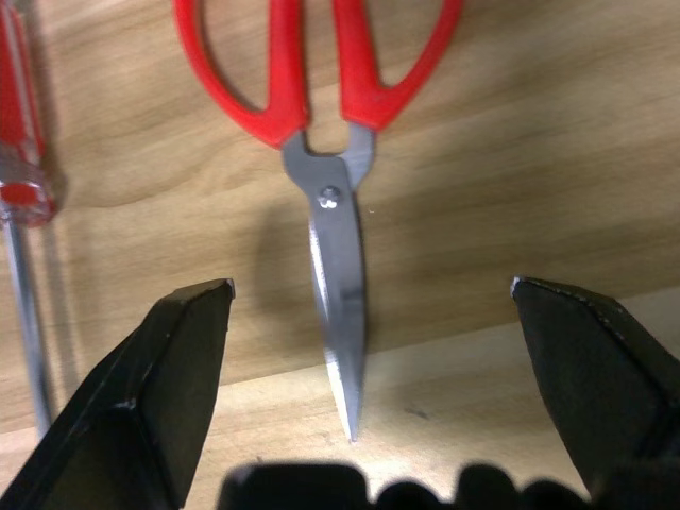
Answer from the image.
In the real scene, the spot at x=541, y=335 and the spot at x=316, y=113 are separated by nine centimetres, point to point.
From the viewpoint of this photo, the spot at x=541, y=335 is nine centimetres away.
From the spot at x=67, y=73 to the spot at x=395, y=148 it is twelve centimetres.
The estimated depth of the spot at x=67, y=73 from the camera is fifteen centimetres.
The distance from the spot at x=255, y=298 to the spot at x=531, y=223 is eight centimetres.
